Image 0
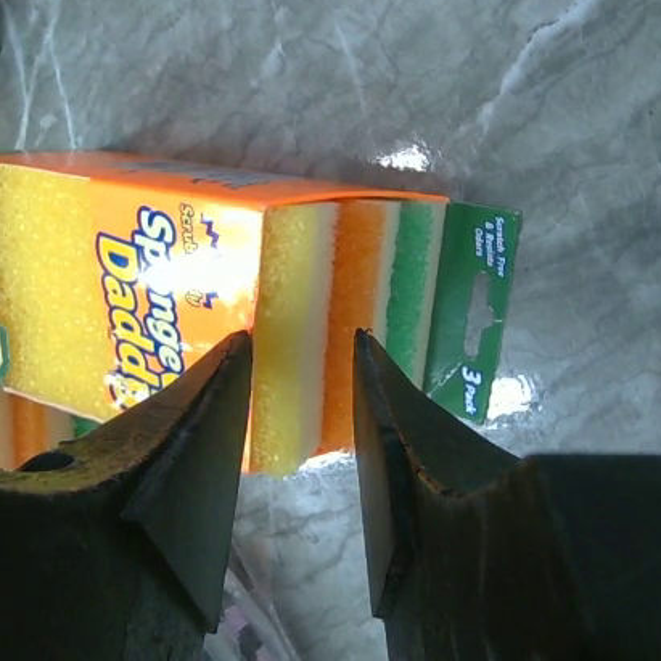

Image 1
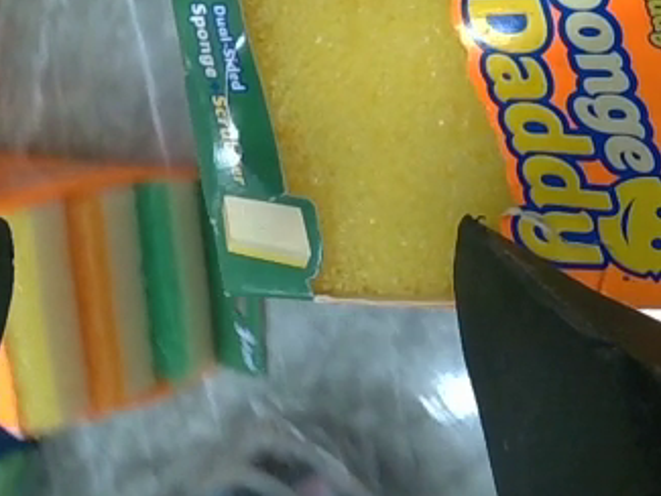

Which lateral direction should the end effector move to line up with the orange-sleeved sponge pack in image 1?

right

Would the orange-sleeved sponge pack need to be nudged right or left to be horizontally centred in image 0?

right

